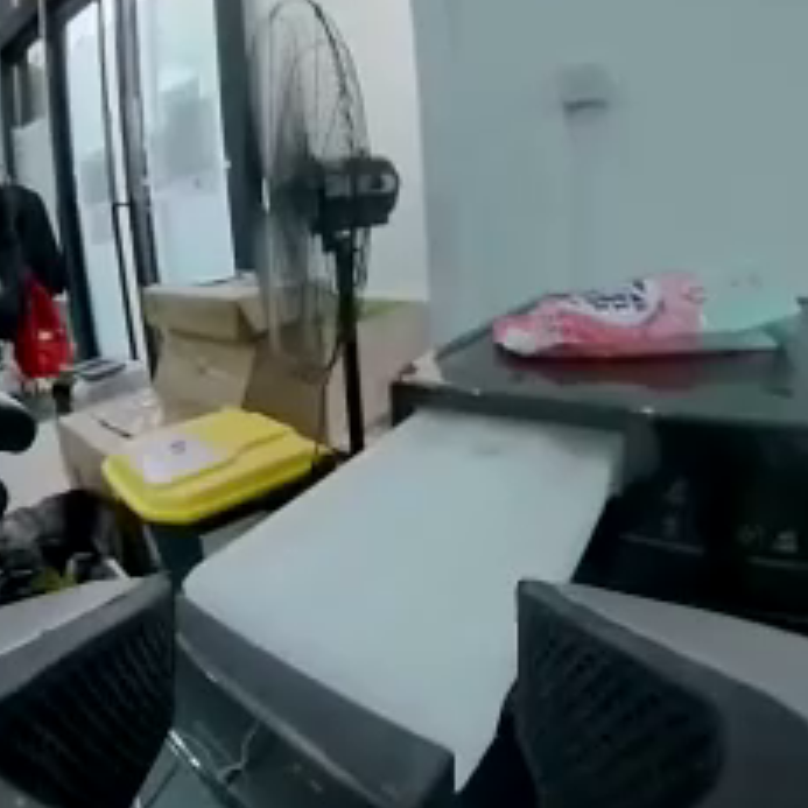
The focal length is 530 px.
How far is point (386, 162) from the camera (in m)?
1.08
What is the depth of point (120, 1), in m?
2.26
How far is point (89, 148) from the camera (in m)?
2.67
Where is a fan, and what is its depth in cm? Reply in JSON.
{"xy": [327, 190], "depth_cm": 101.6}
